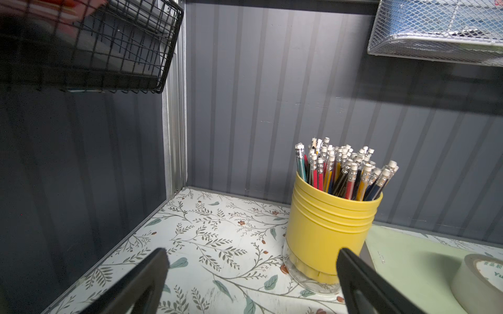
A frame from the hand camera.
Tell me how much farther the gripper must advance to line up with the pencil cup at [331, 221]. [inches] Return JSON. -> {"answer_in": 3.9}
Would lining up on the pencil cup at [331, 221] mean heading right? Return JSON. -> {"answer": true}
